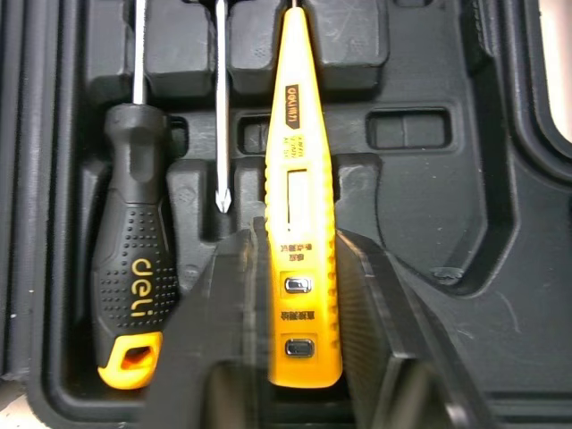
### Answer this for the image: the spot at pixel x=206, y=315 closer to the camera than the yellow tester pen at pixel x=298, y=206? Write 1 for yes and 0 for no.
1

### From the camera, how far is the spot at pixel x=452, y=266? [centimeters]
Estimated at 11.2 cm.

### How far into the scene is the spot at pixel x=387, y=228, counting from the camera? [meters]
Close to 0.117 m.

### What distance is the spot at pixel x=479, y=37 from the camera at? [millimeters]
Looks like 108 mm.

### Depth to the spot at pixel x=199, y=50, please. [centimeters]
About 11.3 cm.

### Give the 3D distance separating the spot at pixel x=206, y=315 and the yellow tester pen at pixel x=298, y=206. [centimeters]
Around 4.3 cm, point to point.

